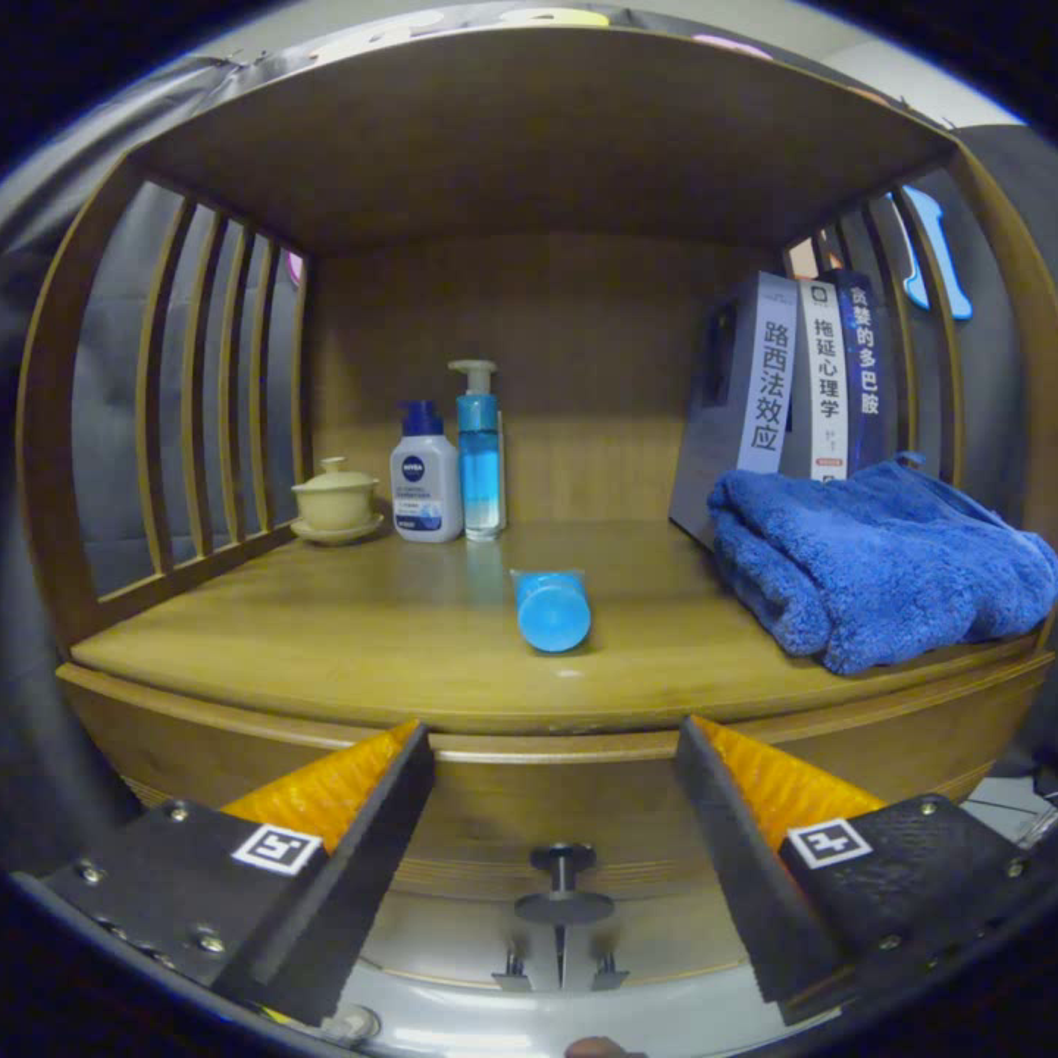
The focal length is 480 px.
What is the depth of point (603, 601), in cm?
27.2
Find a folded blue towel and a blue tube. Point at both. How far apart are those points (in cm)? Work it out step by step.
Folded blue towel: at (879, 566), depth ~ 16.4 cm
Blue tube: at (551, 609), depth ~ 20.3 cm
Offset in the image plane ~ 13.4 cm
Depth offset = 20.3 - 16.4 = 3.9 cm
Distance = sqrt(offset in the image plane**2 + depth offset**2) = sqrt(13.4**2 + 3.9**2) = 14.0 cm
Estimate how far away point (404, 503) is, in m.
0.42
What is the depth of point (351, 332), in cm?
44.3
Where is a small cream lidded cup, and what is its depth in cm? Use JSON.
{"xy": [335, 500], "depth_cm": 39.8}
